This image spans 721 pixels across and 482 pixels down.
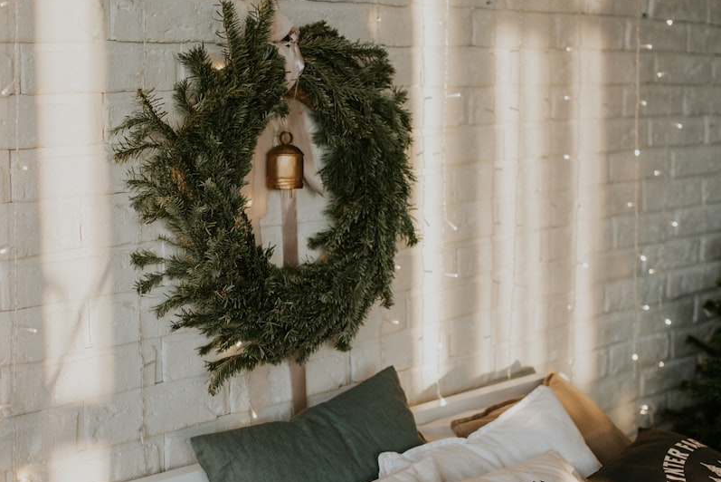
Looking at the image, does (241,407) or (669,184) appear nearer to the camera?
(241,407)

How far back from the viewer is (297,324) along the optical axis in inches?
70.6

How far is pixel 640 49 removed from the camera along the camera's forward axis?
263cm

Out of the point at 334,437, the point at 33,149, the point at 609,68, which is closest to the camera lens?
the point at 33,149

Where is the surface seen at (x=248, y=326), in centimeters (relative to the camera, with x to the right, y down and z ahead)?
(-23, 18, 173)

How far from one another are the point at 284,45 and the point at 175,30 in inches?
9.1

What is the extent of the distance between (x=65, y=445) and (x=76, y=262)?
352 mm

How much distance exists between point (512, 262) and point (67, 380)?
50.2 inches

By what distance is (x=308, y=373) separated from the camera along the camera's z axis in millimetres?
1967

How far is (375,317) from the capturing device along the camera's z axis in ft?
6.85

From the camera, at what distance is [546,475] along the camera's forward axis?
167cm

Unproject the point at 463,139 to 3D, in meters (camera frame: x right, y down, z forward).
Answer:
(0.27, -0.27, 2.21)

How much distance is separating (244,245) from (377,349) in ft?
1.83

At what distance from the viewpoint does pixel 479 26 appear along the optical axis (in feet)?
7.23

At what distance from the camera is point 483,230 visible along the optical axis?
2.29m

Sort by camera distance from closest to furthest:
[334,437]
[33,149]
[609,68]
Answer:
[33,149] < [334,437] < [609,68]

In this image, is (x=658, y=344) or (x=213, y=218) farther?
(x=658, y=344)

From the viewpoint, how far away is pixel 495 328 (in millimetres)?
2363

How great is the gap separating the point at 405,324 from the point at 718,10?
1639mm

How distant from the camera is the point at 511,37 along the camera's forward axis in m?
2.28

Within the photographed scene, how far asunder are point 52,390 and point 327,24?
97 cm

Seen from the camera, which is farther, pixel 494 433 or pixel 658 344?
pixel 658 344

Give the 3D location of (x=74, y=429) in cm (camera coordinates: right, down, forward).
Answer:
(-55, 36, 161)
